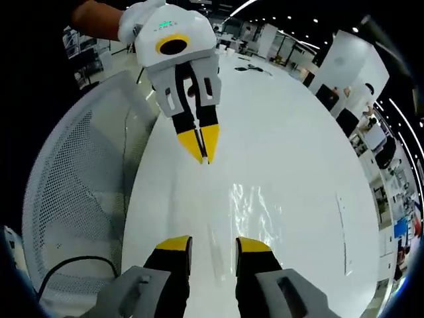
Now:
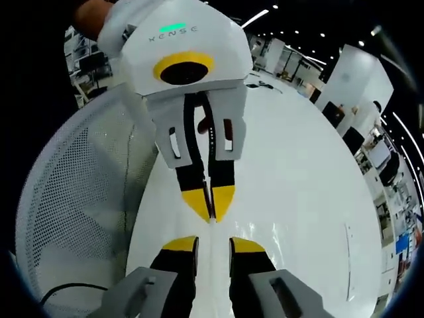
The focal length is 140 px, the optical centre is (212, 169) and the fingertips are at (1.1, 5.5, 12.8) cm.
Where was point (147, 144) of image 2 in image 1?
[141, 125]
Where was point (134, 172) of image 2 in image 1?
[130, 152]
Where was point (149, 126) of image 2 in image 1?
[143, 107]
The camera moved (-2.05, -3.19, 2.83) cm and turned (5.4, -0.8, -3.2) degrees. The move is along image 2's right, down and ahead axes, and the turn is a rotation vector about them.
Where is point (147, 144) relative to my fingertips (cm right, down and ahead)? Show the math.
Match in image 1: (141, 125)
Lens distortion: too large to triangulate
Depth by eye ≈ 27.4 cm
Right of the camera ≈ -14.1 cm
Down from the camera ≈ -5.4 cm
From the fingertips = (right, down, depth) − fingertips = (-14.1, -5.4, 27.4) − (1.1, 5.5, 12.8) = (-15.2, -10.9, 14.6) cm
Between the fingers? no
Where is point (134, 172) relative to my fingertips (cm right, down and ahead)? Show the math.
Match in image 1: (130, 152)
Lens distortion: too large to triangulate
Depth by eye ≈ 23.5 cm
Right of the camera ≈ -14.9 cm
Down from the camera ≈ 0.6 cm
From the fingertips = (right, down, depth) − fingertips = (-14.9, 0.6, 23.5) − (1.1, 5.5, 12.8) = (-16.0, -4.9, 10.7) cm
Between the fingers? no
